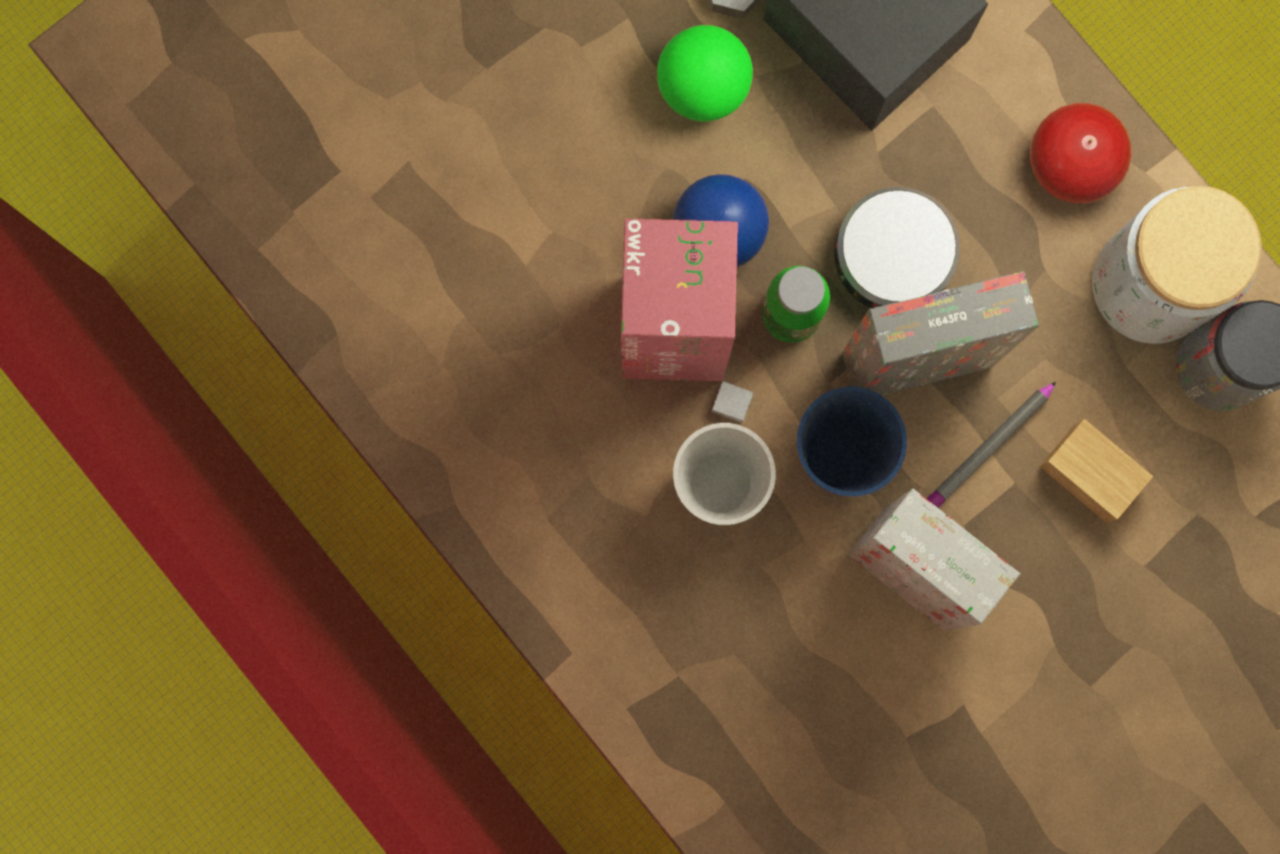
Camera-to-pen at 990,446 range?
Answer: 1.62 m, roughly.
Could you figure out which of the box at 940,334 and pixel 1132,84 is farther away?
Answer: Pixel 1132,84, it's more distant.
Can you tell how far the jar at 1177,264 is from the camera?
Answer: About 1.50 m.
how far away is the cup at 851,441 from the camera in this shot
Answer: About 1.63 m from the camera.
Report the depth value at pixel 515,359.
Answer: Approximately 1.64 m.
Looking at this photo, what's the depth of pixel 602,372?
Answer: Pixel 602,372 sits about 1.64 m away.
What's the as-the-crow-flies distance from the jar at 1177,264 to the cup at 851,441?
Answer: Somewhere around 0.26 m.
